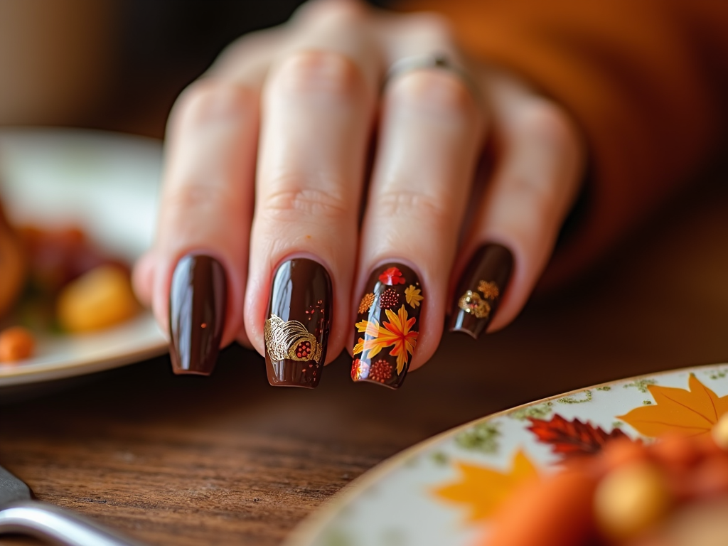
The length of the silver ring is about 20 millimetres.
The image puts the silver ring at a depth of 263 millimetres.
